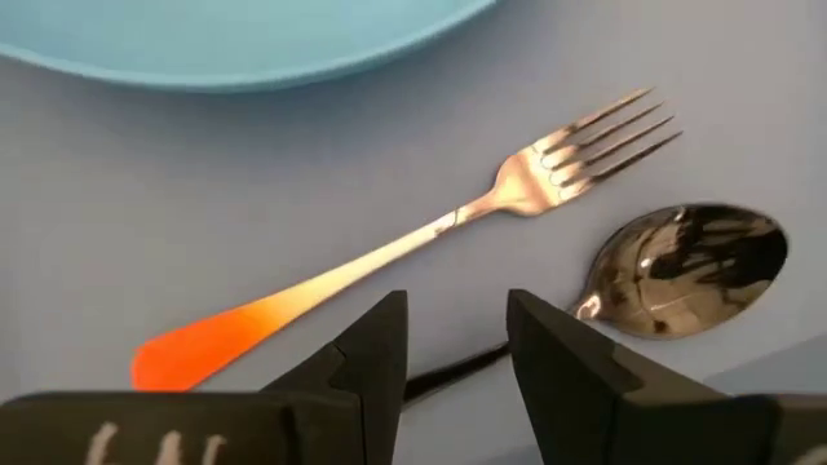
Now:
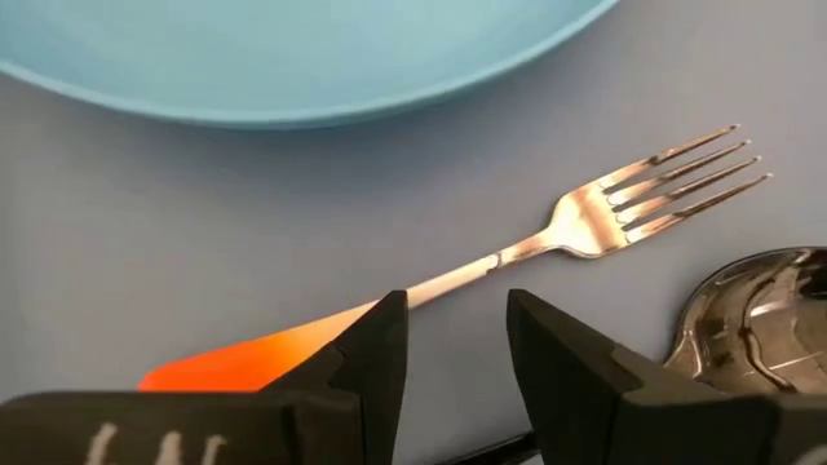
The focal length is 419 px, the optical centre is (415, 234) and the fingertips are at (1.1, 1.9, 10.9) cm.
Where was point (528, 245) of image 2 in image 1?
[478, 205]
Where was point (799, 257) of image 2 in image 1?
[676, 216]
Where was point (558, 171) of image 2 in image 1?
[502, 135]
